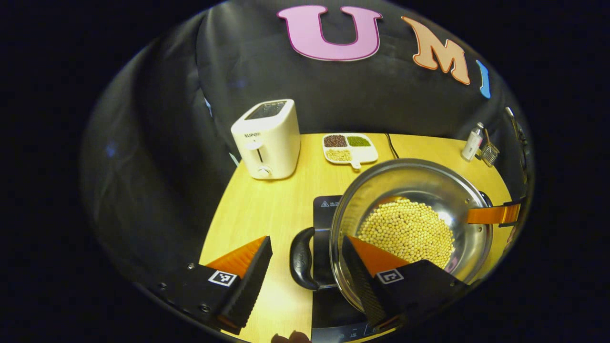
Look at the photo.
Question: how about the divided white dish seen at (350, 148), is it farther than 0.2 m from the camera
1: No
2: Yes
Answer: 2

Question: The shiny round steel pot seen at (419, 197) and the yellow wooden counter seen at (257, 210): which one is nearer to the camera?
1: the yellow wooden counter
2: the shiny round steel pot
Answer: 2

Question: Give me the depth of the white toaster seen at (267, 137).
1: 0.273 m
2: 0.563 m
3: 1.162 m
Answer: 1

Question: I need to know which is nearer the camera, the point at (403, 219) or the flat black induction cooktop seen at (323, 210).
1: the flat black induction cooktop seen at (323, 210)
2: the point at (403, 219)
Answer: 2

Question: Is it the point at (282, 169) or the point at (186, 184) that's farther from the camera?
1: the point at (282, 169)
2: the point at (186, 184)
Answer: 2

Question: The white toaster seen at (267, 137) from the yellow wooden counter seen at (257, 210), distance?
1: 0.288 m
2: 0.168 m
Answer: 2

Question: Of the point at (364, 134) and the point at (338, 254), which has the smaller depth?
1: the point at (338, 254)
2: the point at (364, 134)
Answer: 1

